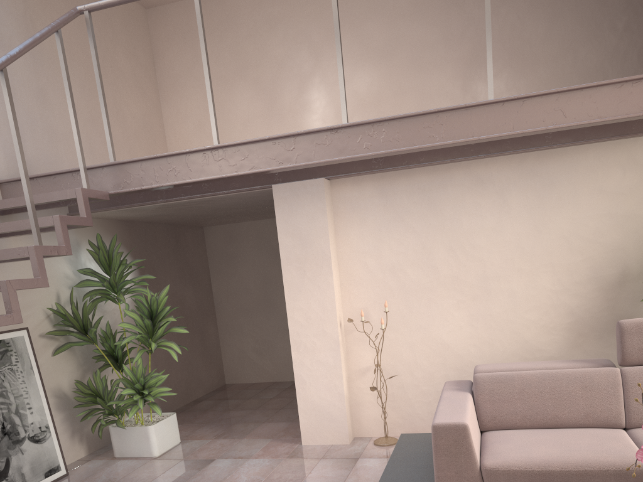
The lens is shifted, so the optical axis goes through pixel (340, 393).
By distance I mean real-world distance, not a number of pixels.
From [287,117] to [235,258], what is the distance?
182 centimetres

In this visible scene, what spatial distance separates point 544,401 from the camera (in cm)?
322

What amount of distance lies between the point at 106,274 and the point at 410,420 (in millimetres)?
2831

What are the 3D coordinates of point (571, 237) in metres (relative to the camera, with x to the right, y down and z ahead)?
(1.61, -1.08, 3.97)

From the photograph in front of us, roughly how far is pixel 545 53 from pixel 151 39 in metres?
4.11

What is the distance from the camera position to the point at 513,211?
402 centimetres

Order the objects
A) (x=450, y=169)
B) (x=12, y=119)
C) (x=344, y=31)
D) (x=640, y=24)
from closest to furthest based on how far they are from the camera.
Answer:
1. (x=12, y=119)
2. (x=450, y=169)
3. (x=640, y=24)
4. (x=344, y=31)

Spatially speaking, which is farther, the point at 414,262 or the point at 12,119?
the point at 414,262

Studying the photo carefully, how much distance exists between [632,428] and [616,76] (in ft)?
12.6

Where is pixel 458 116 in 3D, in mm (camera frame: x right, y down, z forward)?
(688, -1615, 3321)

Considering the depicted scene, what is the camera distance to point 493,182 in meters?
4.01

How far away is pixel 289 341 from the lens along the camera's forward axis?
7225 mm

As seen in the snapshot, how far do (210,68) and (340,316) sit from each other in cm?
359

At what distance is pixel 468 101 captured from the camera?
5.55 meters

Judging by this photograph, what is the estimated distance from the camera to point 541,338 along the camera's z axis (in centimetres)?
417

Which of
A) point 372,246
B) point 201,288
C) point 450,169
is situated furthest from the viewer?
point 201,288

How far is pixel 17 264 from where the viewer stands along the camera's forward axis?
431 centimetres

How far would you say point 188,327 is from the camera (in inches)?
264

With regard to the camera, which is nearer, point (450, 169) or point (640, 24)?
point (450, 169)

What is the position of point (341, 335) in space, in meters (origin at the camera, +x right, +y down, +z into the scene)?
(0.01, -0.45, 4.45)

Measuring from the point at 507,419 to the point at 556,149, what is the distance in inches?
77.6

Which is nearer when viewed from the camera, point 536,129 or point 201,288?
point 536,129

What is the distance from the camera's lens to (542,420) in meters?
3.20
